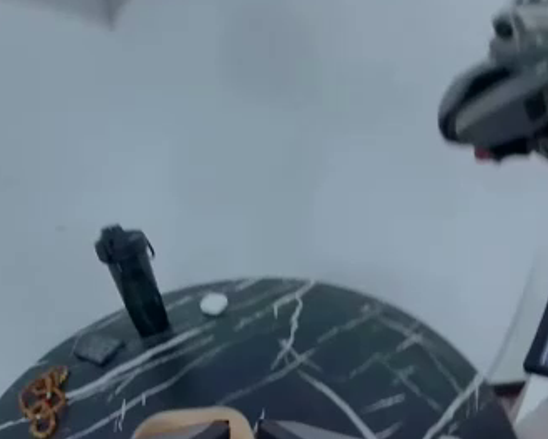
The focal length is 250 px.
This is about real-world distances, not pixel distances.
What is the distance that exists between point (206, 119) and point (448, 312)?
3.313 ft

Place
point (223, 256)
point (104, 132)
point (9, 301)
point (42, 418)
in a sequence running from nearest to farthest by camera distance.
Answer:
point (42, 418), point (9, 301), point (104, 132), point (223, 256)

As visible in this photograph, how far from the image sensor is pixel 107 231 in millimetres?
380

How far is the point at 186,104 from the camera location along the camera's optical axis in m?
0.765

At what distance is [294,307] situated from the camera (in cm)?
46.9

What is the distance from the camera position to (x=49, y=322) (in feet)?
1.329

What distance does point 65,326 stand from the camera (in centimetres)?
44.3

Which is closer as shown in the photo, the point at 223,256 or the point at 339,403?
the point at 339,403

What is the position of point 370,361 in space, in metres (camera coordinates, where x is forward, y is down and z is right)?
(0.307, 0.190, 0.141)

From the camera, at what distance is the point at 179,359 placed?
0.341m

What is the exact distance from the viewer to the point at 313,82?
706 millimetres

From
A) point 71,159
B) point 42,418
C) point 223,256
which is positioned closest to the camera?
point 42,418

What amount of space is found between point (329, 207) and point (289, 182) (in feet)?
0.457

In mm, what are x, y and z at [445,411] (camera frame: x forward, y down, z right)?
(208, 201, 208)

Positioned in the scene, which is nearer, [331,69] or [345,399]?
[345,399]

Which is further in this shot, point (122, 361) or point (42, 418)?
point (122, 361)

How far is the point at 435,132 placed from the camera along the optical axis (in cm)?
67.2

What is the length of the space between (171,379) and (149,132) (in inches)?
30.63

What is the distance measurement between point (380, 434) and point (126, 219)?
804 millimetres

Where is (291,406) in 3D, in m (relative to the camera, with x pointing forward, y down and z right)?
(0.244, 0.218, 0.027)

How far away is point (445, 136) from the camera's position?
194mm

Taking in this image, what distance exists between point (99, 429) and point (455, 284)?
1.004 meters

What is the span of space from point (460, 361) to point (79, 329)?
782mm
